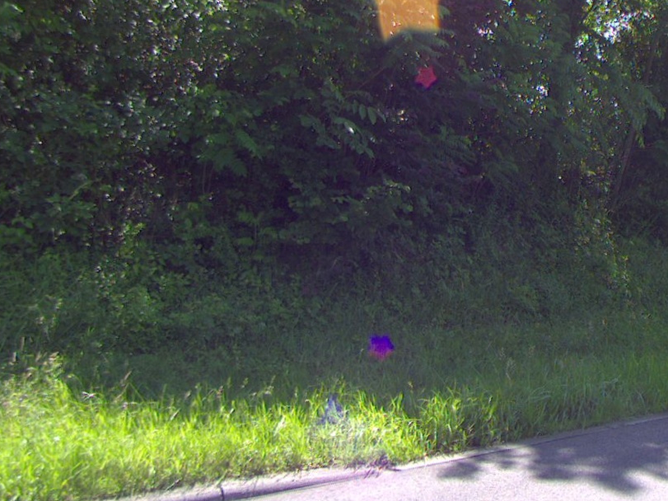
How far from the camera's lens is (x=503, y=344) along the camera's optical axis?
342 inches

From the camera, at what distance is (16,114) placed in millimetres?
8543

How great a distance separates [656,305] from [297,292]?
530 centimetres

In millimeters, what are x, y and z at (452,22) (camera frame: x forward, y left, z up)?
(8867, -1330, 2445)

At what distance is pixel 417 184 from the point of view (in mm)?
10092

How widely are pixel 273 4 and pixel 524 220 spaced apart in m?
5.57

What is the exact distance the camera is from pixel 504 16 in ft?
31.5

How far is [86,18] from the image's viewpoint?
8118mm

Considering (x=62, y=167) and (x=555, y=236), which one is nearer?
(x=62, y=167)

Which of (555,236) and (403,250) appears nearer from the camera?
(403,250)

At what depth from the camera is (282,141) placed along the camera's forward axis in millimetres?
8799

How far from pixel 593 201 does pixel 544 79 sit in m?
2.46

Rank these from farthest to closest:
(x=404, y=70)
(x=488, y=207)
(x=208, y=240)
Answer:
(x=488, y=207) > (x=404, y=70) > (x=208, y=240)

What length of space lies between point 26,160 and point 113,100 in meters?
1.02

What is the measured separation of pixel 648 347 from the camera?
24.7ft

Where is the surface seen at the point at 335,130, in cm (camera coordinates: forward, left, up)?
(969, -3, 138)

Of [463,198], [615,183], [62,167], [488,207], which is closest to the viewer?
[62,167]

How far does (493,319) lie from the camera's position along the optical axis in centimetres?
930

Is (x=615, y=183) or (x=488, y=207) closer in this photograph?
(x=488, y=207)

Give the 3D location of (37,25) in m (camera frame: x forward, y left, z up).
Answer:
(8.12, 2.89, 2.13)

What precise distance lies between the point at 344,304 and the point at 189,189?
6.52ft

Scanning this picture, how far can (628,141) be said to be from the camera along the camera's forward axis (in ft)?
44.8

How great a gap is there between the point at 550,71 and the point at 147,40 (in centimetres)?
502
